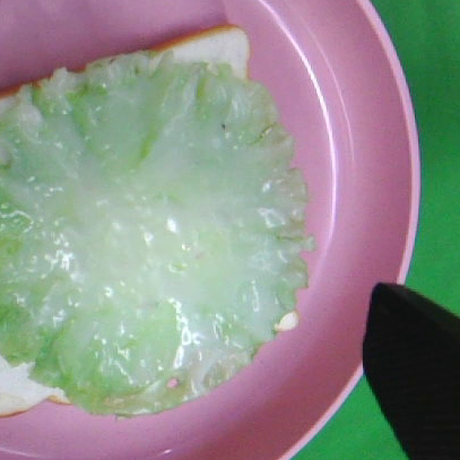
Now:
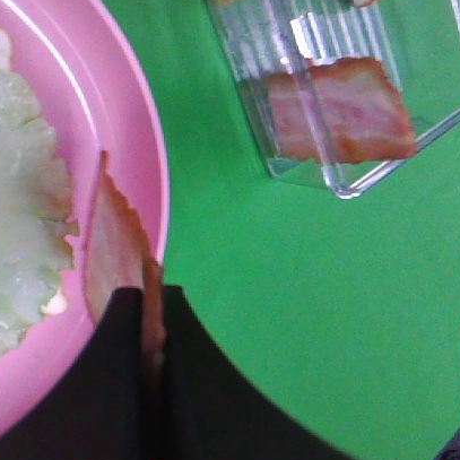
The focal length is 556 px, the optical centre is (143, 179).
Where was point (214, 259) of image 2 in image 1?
[448, 254]
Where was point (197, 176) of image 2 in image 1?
[437, 163]
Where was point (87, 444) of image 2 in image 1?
on the gripper
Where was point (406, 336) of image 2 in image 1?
out of view
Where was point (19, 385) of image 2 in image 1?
[246, 391]
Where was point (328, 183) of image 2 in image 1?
out of view
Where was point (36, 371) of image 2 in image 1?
[262, 377]
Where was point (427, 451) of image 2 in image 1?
out of view
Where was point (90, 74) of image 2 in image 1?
[331, 64]
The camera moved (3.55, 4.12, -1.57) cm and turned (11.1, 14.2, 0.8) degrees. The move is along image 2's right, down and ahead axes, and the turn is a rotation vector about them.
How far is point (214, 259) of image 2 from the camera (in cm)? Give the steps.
Same point in image 1: (448, 254)
Lens distortion: small
Corrected for the turn = (448, 254) rotated by (-11.1, -14.2, -0.8) degrees = (297, 352)
Disparity in y = 352 − 259 = 93 px
Pixels from centre = 352 − 179 = 173 px
Depth = (focal length × move down − pixels from centre × move ahead) ÷ disparity = (556 × 4.12 − 173 × (-1.57)) ÷ 93 = (2290.72 − (-271.61)) ÷ 93 = 2562.33 ÷ 93 = 27.6 cm
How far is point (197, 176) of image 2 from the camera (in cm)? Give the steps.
Same point in image 1: (437, 163)
Lens distortion: small
Corrected for the turn = (437, 163) rotated by (-11.1, -14.2, -0.8) degrees = (281, 266)
Disparity in y = 266 − 176 = 90 px
Pixels from centre = 266 − 179 = 87 px
Depth = (focal length × move down − pixels from centre × move ahead) ÷ disparity = (556 × 4.12 − 87 × (-1.57)) ÷ 90 = (2290.72 − (-136.59)) ÷ 90 = 2427.31 ÷ 90 = 27.0 cm
